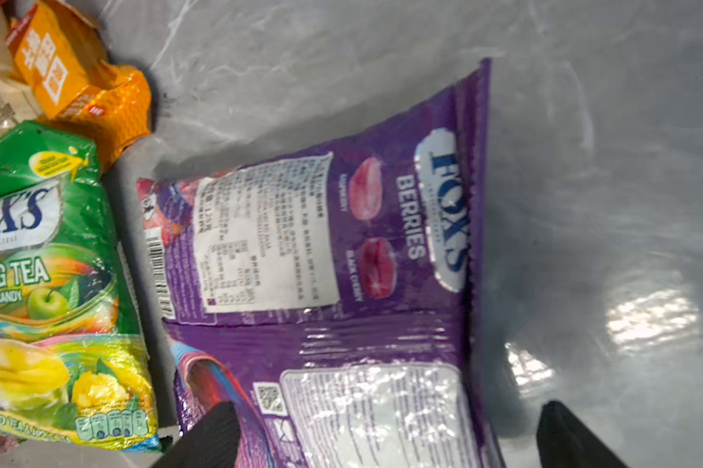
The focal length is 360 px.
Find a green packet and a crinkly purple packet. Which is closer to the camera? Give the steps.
Green packet: pixel (51, 317), depth ~ 17.4 cm
Crinkly purple packet: pixel (315, 252), depth ~ 11.1 cm
Compare the depths: 11.1 < 17.4
Closer: crinkly purple packet
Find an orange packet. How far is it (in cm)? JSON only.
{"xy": [94, 96], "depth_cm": 16.6}
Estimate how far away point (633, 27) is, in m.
0.105
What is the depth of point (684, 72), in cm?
10.3
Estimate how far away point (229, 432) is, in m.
0.091
